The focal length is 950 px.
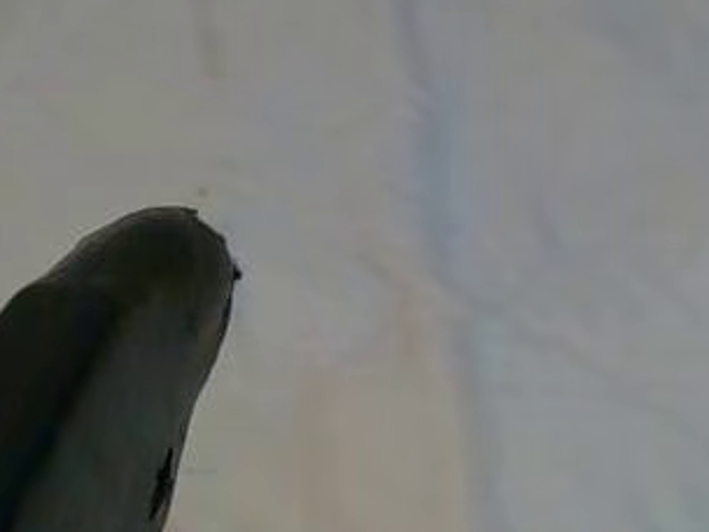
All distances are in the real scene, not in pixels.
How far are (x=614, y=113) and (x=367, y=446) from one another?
21.7cm

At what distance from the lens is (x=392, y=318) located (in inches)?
12.05

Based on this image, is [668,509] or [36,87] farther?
[36,87]

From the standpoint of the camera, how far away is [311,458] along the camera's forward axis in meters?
0.263

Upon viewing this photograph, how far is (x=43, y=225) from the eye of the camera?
33.2 cm

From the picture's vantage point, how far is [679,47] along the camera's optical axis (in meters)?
0.463

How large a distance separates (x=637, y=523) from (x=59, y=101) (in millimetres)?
274

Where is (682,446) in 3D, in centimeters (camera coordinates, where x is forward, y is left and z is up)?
(27.1, -9.4, -5.2)

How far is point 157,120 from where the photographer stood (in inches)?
15.22

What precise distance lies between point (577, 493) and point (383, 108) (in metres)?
0.199

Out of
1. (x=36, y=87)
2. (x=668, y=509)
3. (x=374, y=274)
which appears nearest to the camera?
(x=668, y=509)

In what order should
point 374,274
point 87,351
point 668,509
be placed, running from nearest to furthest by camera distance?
point 87,351 < point 668,509 < point 374,274

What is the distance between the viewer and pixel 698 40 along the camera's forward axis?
1.538ft

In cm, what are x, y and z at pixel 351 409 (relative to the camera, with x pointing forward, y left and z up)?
(27.6, 0.0, -4.0)

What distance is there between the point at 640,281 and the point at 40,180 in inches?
8.43

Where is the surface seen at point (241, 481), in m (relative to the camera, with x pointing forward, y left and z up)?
(0.257, 0.029, -0.056)

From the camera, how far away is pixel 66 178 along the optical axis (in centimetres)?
35.3

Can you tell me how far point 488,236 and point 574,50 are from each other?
161 mm

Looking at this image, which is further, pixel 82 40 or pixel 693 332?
pixel 82 40

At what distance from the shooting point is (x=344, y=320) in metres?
0.304

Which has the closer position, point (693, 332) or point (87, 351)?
point (87, 351)

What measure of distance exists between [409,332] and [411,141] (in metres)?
0.110

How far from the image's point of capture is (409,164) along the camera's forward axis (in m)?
0.373
